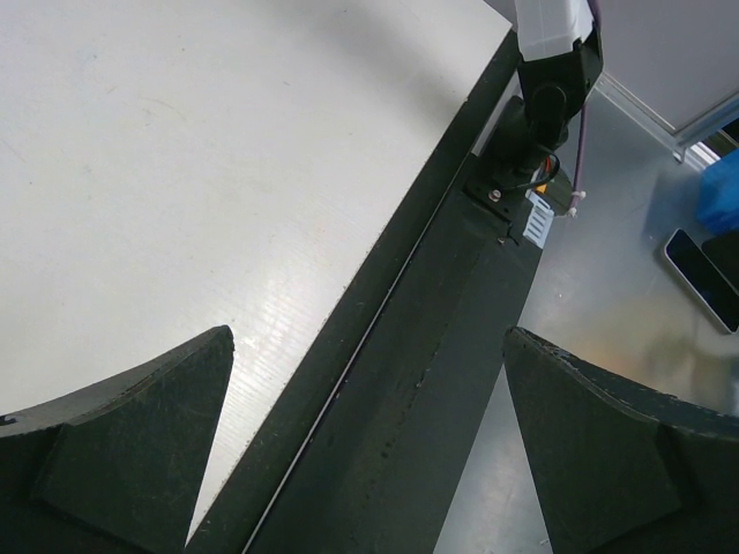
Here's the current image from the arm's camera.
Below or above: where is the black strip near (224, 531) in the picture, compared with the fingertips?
The black strip near (224, 531) appears below the fingertips in the picture.
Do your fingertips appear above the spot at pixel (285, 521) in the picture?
Yes.
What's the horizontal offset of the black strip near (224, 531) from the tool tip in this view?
Best guess: 0.10 m left.
